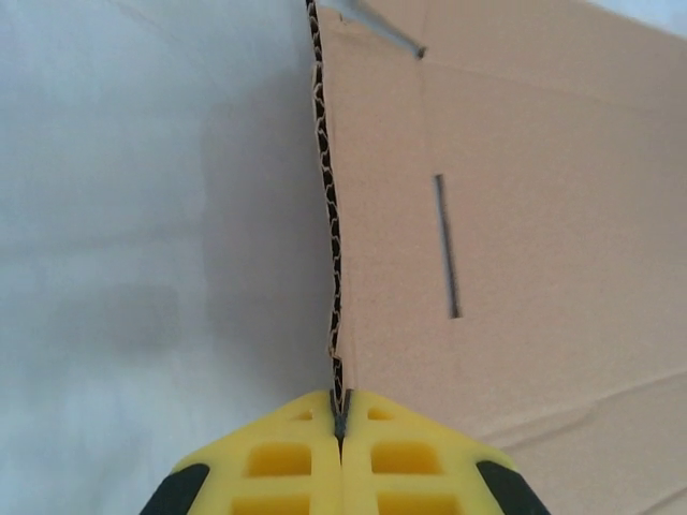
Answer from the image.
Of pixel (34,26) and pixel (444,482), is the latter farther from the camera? No.
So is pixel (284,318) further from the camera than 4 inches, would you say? Yes.
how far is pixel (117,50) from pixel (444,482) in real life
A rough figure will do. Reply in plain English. The distance from pixel (444,482) to pixel (117,50) is 6 inches.
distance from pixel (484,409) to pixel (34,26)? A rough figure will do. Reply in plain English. Straight-line distance, pixel (484,409) to pixel (34,26): 8 inches.
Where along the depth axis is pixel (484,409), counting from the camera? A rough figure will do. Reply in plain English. The depth of pixel (484,409) is 7 inches.
